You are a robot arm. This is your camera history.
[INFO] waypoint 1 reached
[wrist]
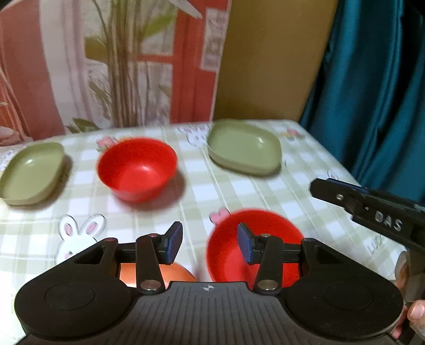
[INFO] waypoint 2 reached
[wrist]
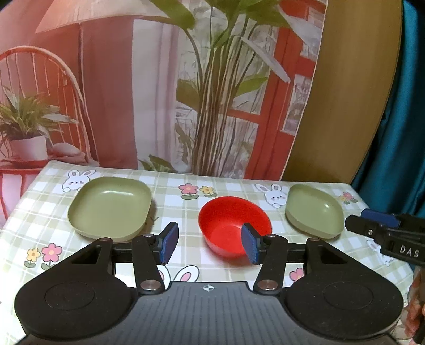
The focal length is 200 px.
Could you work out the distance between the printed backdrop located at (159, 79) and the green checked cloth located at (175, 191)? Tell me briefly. About 23.3 centimetres.
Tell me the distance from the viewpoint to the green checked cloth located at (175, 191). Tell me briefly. Looks like 41.2 centimetres.
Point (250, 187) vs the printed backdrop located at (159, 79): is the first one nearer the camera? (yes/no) No.
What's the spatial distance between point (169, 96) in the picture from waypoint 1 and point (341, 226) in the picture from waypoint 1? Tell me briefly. Approximately 45.2 centimetres.
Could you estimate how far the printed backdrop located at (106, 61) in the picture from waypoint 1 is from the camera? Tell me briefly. Maybe 32.0 centimetres.
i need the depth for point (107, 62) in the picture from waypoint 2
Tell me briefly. The camera is 30.2 centimetres from point (107, 62) in the picture from waypoint 2.
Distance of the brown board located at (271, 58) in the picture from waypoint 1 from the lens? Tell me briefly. It's about 43.8 centimetres away.
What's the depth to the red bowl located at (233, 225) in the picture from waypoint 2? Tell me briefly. Roughly 34.4 centimetres from the viewpoint.
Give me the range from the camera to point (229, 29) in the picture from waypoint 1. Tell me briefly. The camera is 36.7 centimetres from point (229, 29) in the picture from waypoint 1.
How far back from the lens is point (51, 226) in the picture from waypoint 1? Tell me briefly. About 21.2 centimetres.
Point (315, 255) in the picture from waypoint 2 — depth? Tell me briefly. It's roughly 7.3 centimetres from the lens.
